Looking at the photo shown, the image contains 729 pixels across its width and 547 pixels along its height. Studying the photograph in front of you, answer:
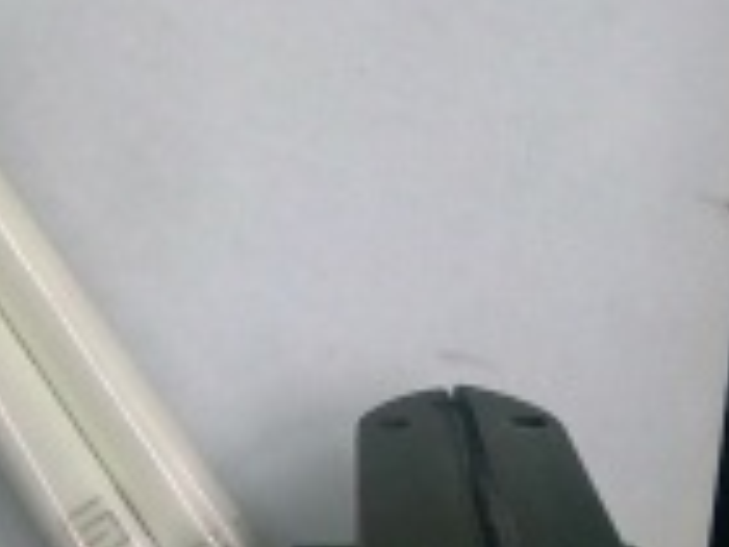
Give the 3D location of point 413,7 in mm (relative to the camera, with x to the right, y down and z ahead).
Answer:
(6, -33, 147)

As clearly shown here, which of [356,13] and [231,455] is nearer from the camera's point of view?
[231,455]

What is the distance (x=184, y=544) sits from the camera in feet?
0.321

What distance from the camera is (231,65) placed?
0.135 meters

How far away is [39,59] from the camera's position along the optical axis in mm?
128

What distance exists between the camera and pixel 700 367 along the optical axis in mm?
132

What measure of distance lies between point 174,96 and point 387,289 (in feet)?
0.107

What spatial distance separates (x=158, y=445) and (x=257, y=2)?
0.197 feet

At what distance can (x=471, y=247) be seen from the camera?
5.19 inches

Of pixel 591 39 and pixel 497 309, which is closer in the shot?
pixel 497 309

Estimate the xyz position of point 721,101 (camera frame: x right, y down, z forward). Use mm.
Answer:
(47, -22, 154)

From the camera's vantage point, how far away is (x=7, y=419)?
104mm

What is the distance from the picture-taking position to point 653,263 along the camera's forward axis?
0.452 feet

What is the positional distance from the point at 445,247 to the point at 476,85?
2.4 cm

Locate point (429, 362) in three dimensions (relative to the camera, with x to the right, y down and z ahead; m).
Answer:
(0.007, 0.010, 0.123)

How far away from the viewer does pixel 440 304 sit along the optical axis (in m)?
0.127

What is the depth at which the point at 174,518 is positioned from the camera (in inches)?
3.95

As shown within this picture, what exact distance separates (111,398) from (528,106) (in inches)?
2.61

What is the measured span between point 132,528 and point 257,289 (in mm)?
31

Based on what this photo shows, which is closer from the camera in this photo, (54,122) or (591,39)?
(54,122)

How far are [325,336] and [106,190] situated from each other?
0.028 meters
